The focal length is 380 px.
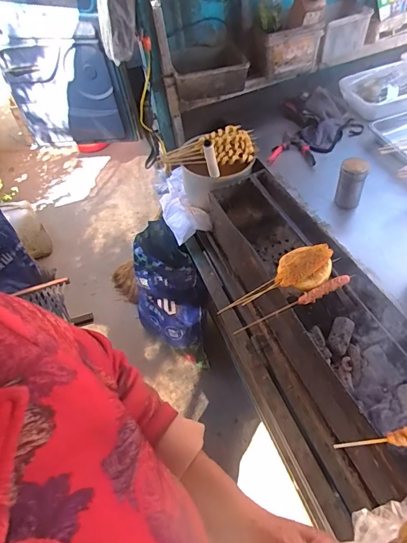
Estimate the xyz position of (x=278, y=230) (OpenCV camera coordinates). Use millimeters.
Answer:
(214, -116, 1095)

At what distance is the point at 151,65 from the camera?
1.120 metres

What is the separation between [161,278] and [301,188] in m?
0.561

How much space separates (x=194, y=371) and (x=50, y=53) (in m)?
1.507

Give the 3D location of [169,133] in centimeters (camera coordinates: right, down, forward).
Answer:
(-11.3, -46.4, 131.0)

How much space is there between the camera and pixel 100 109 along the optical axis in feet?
6.329

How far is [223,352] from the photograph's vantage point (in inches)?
61.58

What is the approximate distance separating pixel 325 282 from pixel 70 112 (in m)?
1.665

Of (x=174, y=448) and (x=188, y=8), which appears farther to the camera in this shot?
(x=188, y=8)

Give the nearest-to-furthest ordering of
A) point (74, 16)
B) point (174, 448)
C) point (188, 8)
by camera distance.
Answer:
point (174, 448)
point (188, 8)
point (74, 16)

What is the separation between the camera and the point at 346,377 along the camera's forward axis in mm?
753

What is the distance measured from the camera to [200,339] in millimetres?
1596

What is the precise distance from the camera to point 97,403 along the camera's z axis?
9.31 inches

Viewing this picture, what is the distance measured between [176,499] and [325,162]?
1.074m

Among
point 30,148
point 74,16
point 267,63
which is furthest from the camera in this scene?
point 30,148

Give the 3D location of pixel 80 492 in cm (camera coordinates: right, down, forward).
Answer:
(-7.0, 12.7, 21.5)

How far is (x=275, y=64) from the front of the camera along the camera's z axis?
1.165 metres

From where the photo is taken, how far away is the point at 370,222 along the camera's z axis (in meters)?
1.089

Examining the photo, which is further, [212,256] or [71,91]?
[71,91]

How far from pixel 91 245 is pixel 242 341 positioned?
1199 mm

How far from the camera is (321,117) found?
1207 mm

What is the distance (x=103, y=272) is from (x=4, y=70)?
1.026 m

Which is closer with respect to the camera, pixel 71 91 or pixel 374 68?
pixel 374 68
